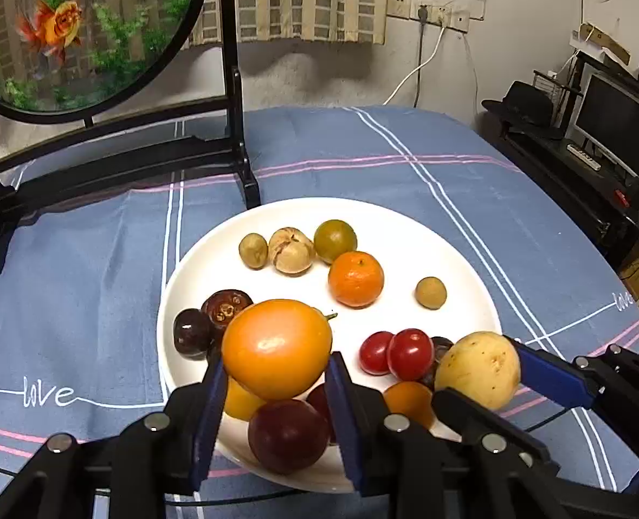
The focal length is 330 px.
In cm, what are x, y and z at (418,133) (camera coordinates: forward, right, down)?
(49.3, 16.2, -20.2)

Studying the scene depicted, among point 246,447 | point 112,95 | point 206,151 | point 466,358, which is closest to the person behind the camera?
point 466,358

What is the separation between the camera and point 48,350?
0.199 metres

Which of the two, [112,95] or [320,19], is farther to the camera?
[320,19]

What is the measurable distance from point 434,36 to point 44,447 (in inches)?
50.08

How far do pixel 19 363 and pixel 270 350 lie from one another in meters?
0.258

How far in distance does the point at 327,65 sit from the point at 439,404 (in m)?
1.042

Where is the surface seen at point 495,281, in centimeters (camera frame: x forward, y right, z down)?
(29.5, 17.4, 1.9)

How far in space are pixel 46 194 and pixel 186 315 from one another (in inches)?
11.68

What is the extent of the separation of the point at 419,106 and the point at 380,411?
3.992 feet

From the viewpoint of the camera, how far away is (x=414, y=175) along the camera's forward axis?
402 millimetres

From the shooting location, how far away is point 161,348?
0.189 metres

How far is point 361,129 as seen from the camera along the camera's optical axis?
1.591 ft

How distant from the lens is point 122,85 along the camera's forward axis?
272 millimetres

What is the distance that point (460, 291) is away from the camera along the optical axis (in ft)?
0.872

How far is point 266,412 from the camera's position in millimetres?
148

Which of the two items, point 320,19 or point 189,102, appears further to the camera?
point 320,19

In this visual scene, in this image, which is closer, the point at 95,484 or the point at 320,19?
the point at 95,484

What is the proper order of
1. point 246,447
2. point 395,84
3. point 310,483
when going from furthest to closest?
point 395,84, point 246,447, point 310,483

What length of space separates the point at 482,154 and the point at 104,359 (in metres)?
0.562

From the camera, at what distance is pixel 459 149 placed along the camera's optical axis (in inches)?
18.54

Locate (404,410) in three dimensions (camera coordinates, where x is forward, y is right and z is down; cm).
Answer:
(16.9, 5.0, 8.3)

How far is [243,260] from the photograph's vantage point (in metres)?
0.280
